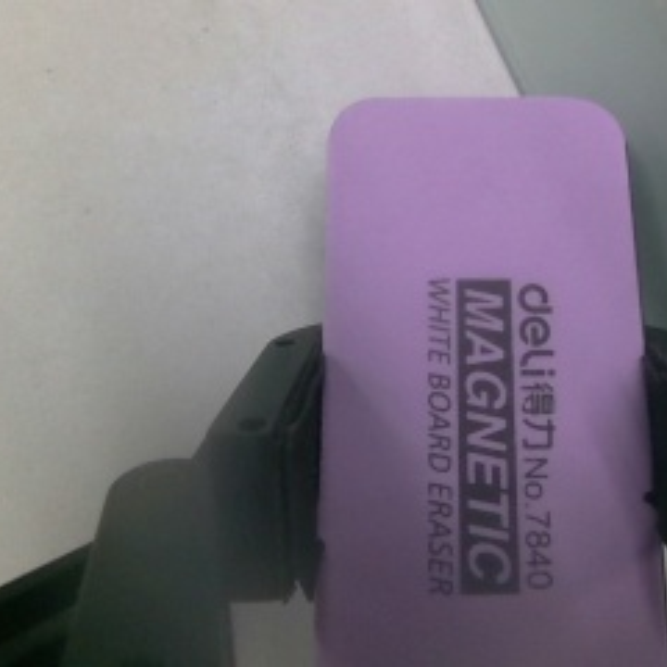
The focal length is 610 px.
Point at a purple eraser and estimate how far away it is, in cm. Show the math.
Location: (493, 560)
Edge pixels: (326, 382), (640, 382)
Apparent span = 640 - 326 = 314 px
Actual span: about 4.4 cm
Depth = focal length * actual span / apparent span = 610 * 4.4 / 314 = 8.5 cm
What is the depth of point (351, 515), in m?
0.080
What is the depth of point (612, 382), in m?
0.083
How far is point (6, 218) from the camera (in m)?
0.123
